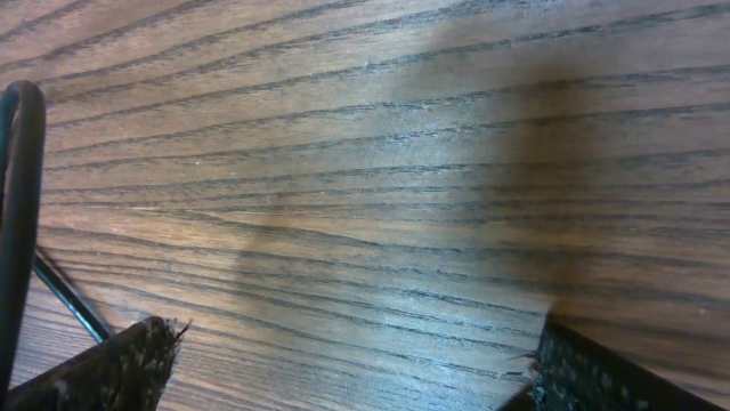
Tell me the distance from the viewpoint to the point at (56, 29). Report lengths in inches. No need to be exact. Return JSON.
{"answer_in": 5}

what depth is the point at (689, 266) at
Report lengths in inches. No need to be exact. Return JSON.
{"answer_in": 3}

More than 2 inches between the camera and the point at (300, 129)? Return JSON.
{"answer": true}

Give me the depth of the point at (495, 251). Report lengths in inches. No need to be exact. Return JSON.
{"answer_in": 4}

Which sits closer to the camera, the point at (260, 372) or the point at (611, 87), in this frame? Return JSON.
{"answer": "point at (611, 87)"}

please estimate depth for the point at (390, 122)
Report lengths in inches. No need to be exact. Return JSON.
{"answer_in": 4}

how far between the point at (300, 129) and the point at (56, 29)
Report lengths in inches. No need to be exact. Return JSON.
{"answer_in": 4}

